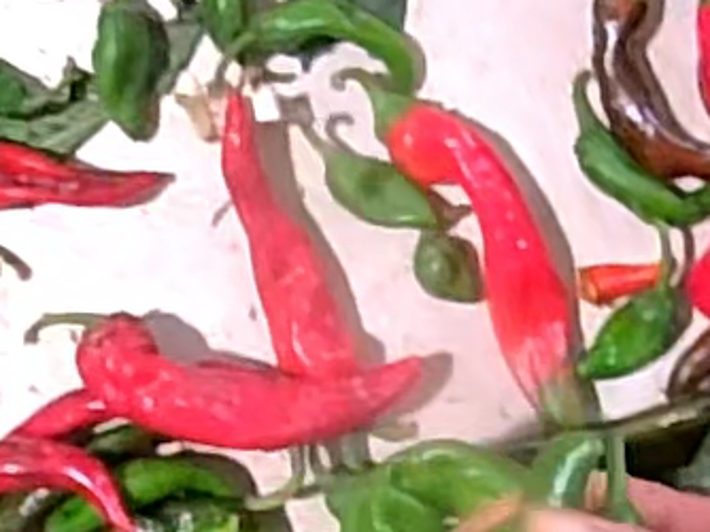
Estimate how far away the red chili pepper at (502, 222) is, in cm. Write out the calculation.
Edges: (381, 83), (576, 424)
True span ≈ 13.3 cm
Span in pixels = sqrt((576 - 381)^2 + (424 - 83)^2) = 393 px
Focal length ≈ 1250 px
Depth = focal length * true span / span in pixels = 1250 * 13.3 / 393 = 42.3 cm
